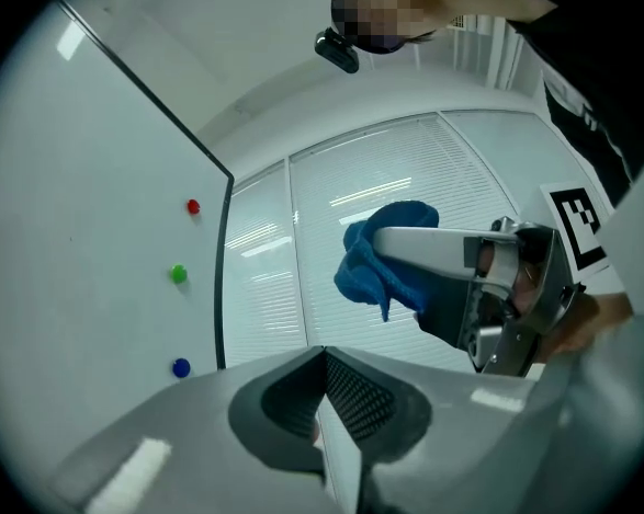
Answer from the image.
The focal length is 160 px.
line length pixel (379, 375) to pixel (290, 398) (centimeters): 4.4
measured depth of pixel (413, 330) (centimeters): 57.7
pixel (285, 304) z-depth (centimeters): 78.4
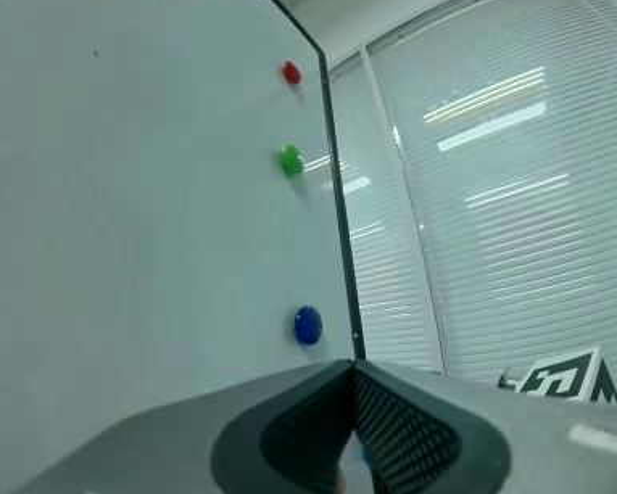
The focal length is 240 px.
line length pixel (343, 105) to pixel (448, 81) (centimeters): 47.5
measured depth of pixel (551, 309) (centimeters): 42.0
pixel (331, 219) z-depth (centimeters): 26.5
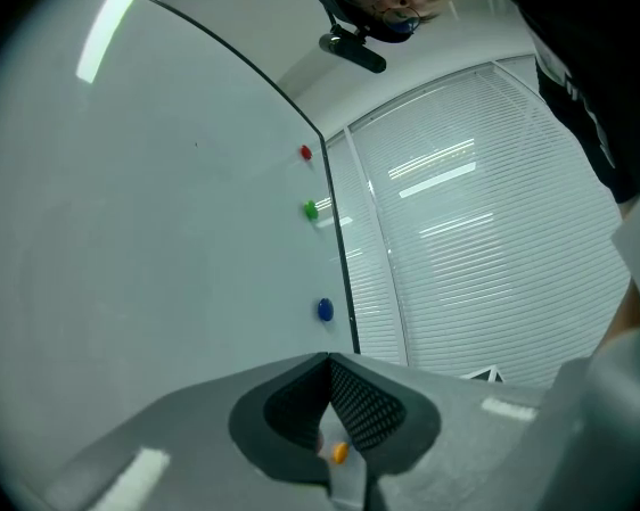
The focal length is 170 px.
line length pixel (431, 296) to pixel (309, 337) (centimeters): 62.0
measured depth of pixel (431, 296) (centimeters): 59.9
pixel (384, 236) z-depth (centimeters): 77.2
